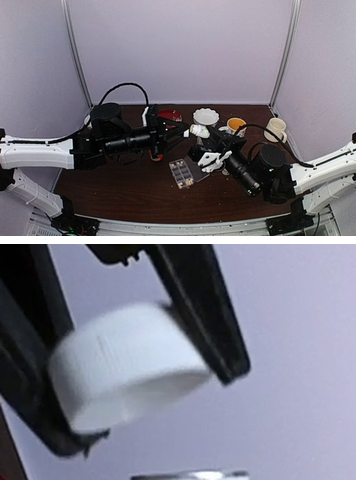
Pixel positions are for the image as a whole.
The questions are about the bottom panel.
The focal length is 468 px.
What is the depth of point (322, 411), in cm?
68.1
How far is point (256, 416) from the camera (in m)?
0.694
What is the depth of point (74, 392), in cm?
6.4
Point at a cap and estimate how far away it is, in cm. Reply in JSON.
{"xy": [129, 366], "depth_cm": 6.2}
